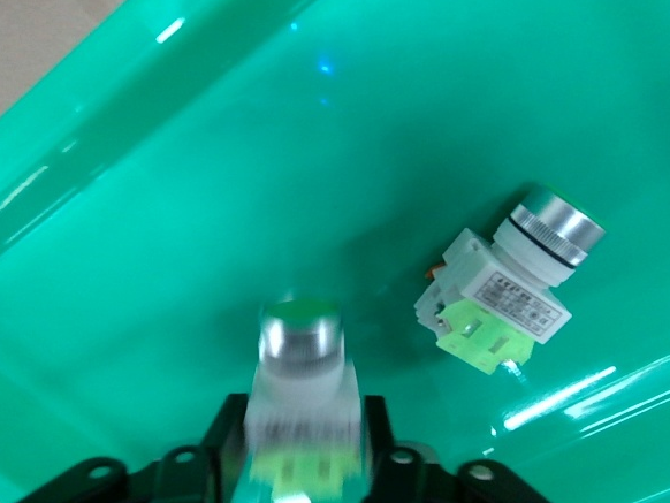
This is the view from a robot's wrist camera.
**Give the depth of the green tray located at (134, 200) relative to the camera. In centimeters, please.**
16.4 cm

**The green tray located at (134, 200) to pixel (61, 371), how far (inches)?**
3.6 in

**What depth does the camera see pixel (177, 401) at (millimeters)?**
202 mm

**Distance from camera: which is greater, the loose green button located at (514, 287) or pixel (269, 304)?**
Pixel (269, 304)

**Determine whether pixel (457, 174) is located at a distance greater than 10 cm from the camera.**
Yes

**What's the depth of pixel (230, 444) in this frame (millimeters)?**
134 mm

